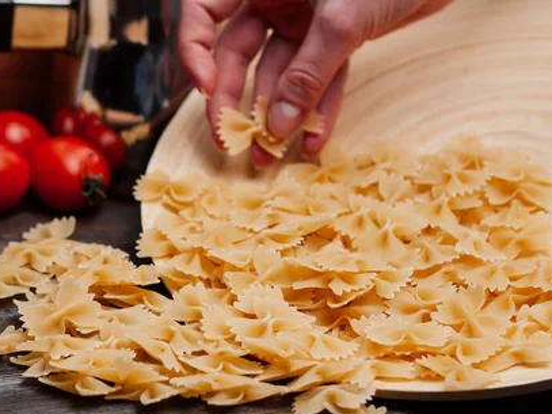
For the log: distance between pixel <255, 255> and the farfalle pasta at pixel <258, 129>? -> 9.1 cm
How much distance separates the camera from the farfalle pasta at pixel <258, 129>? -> 60.7 cm
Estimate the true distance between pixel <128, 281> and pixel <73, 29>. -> 18.2 cm
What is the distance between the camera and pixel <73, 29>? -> 67.2 cm
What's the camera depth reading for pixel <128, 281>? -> 53.3 cm
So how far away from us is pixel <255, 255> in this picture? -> 53.3 cm
